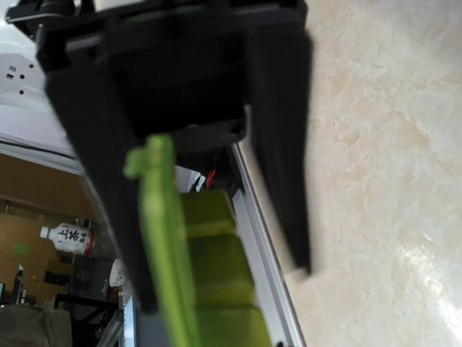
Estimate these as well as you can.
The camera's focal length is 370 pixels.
If a curtain were drawn across the photo starting from the right edge, would the white cap at 45,230 be hidden before the centre is? Return JSON. -> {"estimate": "no"}
For the white bottle at 71,238 to come early in a sideways sweep across the picture, which side should the sweep start on, left or right? Return JSON. -> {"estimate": "left"}
